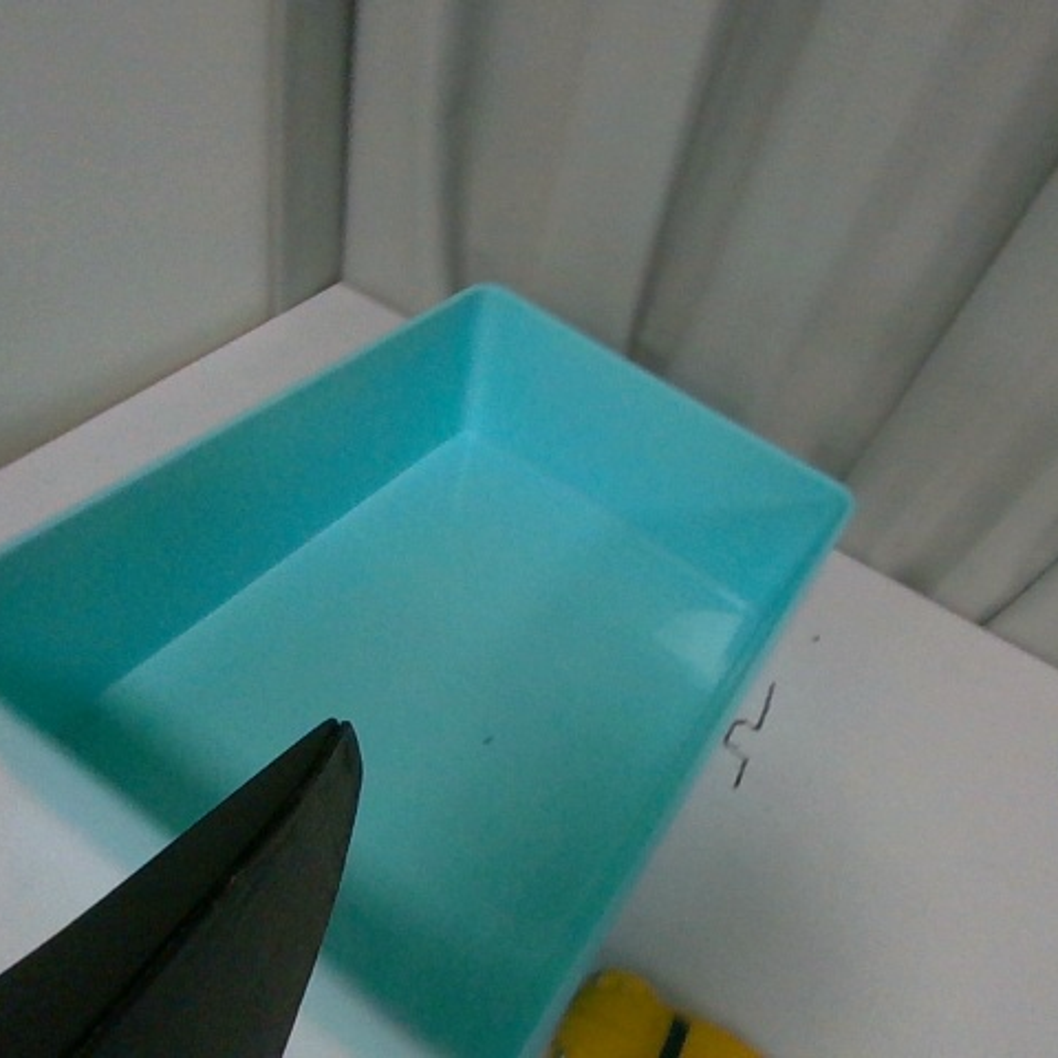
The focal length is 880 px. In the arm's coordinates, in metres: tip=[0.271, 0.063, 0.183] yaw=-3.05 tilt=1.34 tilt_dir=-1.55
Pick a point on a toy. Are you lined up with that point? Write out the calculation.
Toy: at (644, 1023)
Where the gripper would land if it went straight down: below the picture
Error right in the picture ≈ 0.080 m
Error up in the picture ≈ 0.056 m
Picture right, in the arm's axes = (cos(yaw), sin(yaw)) = (cos(-3.05), sin(-3.05)) = (-0.996, -0.091)
Picture up, in the arm's axes = (-sin(yaw), cos(yaw)) = (0.091, -0.996)
Move = error right × picture right + error up × picture up = 0.080 × (-0.996, -0.091) + 0.056 × (0.091, -0.996) = (-0.075, -0.063) m
Goal = tip + move = (0.271, 0.063) + (-0.075, -0.063) = (0.196, 0.000) m
Distance to move = √((-0.075)² + (-0.063)²) = 0.098 m
Lined up (within 0.02 m)? 0.098 ≥ 0.02, so no
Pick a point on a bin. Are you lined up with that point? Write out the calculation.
Bin: at (792, 501)
Where the gripper would land if it went straight down: below the picture
Error right in the picture ≈ 0.140 m
Error up in the picture ≈ 0.289 m
Picture right, in the arm's axes = (cos(yaw), sin(yaw)) = (cos(-3.05), sin(-3.05)) = (-0.996, -0.091)
Picture up, in the arm's axes = (-sin(yaw), cos(yaw)) = (0.091, -0.996)
Move = error right × picture right + error up × picture up = 0.140 × (-0.996, -0.091) + 0.289 × (0.091, -0.996) = (-0.113, -0.301) m
Goal = tip + move = (0.271, 0.063) + (-0.113, -0.301) = (0.158, -0.238) m
Distance to move = √((-0.113)² + (-0.301)²) = 0.322 m
Lined up (within 0.02 m)? 0.322 ≥ 0.02, so no
